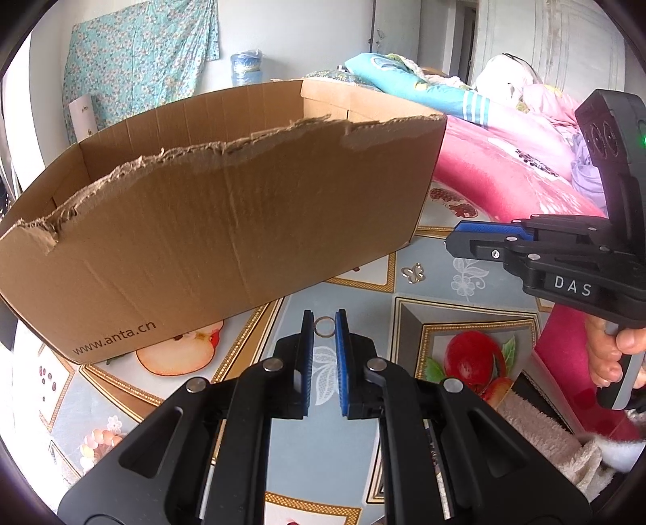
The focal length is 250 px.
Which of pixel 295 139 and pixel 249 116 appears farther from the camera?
pixel 249 116

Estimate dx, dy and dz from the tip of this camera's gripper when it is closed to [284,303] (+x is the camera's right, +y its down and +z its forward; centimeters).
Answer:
(-2.7, -0.4, 3.1)

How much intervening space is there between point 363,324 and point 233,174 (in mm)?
116

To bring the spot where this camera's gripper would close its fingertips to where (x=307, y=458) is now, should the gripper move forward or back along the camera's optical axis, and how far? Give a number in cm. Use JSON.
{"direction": "back", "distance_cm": 3.8}

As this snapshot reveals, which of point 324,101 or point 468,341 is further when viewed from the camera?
point 324,101

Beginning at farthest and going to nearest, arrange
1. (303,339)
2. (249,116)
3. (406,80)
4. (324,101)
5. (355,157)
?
(406,80) → (249,116) → (324,101) → (355,157) → (303,339)

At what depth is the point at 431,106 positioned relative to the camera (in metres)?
0.581

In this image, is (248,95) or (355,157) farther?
(248,95)

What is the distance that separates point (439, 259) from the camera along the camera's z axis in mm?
198

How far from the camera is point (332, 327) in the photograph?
0.496 ft

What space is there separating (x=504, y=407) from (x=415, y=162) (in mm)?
169

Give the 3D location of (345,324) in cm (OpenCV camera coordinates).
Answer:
(0.9, 3.0, 10.6)

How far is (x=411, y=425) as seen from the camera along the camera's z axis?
0.164 feet

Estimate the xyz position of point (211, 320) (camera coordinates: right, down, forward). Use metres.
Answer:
(-0.073, 0.041, 0.143)

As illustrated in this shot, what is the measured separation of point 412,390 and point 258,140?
10.2cm

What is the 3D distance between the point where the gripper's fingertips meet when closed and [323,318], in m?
0.023

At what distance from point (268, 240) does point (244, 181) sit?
0.121 feet

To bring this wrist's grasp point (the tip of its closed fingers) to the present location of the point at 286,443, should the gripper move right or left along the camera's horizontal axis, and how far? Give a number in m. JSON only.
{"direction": "left", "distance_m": 0.019}

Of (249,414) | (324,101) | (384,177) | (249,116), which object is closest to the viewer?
(249,414)

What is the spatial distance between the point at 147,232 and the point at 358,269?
0.144 meters

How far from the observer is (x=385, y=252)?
0.637 ft

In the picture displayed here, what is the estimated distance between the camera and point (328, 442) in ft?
0.329

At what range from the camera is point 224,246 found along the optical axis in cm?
11.2

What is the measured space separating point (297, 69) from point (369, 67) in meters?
1.589

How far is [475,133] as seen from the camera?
1.445 ft

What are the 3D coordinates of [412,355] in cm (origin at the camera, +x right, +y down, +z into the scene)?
(5.3, 6.0, 13.7)

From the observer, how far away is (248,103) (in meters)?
0.249
